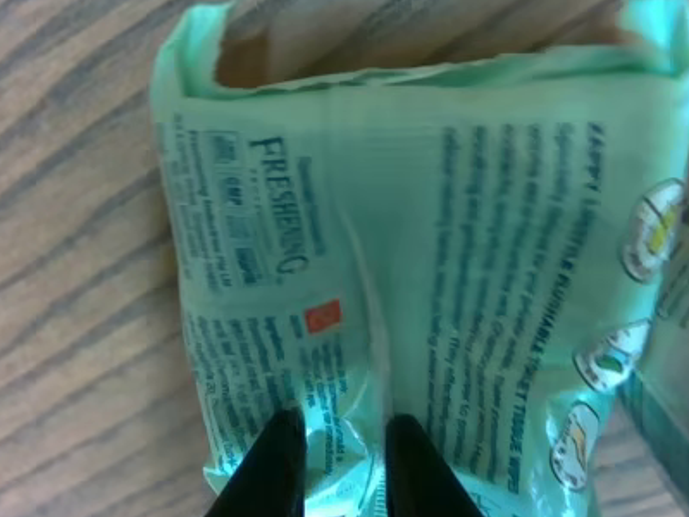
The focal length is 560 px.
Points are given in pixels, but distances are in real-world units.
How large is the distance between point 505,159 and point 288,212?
0.108 ft

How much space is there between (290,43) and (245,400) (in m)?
0.061

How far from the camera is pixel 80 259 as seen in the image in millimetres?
108

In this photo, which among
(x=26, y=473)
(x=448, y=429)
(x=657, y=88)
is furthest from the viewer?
(x=26, y=473)

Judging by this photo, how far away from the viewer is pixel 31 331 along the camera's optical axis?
0.114 meters

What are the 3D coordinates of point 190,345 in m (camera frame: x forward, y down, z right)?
(0.098, 0.015, -0.027)

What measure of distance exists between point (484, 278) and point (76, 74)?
3.04 inches

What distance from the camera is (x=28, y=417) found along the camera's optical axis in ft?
0.398

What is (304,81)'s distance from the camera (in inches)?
3.29

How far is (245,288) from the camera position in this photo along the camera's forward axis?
0.296 feet

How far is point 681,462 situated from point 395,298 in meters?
0.047

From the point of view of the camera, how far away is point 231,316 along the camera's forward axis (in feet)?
0.303

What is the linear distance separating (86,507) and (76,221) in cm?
6.8

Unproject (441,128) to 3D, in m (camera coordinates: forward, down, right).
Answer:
(0.079, -0.019, 0.014)

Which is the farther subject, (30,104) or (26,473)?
(26,473)

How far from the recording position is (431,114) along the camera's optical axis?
0.258 feet

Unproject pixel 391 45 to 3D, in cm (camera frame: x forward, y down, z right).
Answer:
(9.3, -3.6, 0.8)

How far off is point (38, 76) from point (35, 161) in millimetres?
15

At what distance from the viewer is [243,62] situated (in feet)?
0.310

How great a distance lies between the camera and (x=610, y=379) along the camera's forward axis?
0.087 meters

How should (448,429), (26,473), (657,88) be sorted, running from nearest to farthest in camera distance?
(657,88), (448,429), (26,473)

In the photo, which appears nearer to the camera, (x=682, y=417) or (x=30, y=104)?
(x=682, y=417)

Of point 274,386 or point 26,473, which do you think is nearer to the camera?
point 274,386
